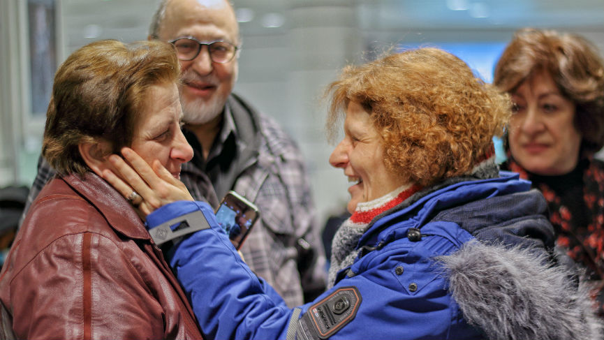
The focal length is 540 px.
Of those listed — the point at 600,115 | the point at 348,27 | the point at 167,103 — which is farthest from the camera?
the point at 348,27

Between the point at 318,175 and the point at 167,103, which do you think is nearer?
the point at 167,103

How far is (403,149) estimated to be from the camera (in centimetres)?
149

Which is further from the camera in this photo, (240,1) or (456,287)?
(240,1)

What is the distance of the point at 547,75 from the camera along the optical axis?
217 cm

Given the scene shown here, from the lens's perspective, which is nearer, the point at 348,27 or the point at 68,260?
the point at 68,260

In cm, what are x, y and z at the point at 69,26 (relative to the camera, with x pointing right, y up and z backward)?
(-182, 112, -419)

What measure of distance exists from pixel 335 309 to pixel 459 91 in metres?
0.69

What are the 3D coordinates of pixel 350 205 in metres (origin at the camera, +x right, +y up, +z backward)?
(0.15, -0.11, -1.71)

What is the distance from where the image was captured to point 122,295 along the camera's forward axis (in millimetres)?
1238

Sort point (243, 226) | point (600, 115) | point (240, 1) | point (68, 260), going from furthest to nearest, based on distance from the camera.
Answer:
point (240, 1) → point (600, 115) → point (243, 226) → point (68, 260)

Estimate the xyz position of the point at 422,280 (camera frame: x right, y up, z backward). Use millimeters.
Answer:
(306, -279, -1355)

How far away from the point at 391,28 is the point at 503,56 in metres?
3.46

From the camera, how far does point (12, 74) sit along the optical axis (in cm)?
441

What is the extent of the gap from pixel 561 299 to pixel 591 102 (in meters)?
1.14

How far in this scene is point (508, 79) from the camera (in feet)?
7.18

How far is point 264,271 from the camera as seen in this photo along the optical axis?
6.76 ft

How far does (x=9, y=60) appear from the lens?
4.33 meters

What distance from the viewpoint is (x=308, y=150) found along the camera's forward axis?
5570mm

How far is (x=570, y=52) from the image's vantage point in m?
2.15

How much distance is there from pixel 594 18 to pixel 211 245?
6.17 meters

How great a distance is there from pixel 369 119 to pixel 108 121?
0.73m

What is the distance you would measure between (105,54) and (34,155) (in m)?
3.70
